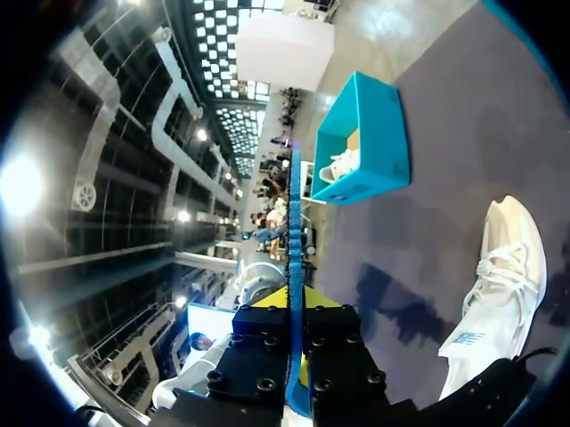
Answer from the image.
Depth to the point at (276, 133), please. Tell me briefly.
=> It's about 6.76 metres away.
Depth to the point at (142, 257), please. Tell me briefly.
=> It's about 4.16 metres away.
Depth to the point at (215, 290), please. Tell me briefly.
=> It's about 6.84 metres away.
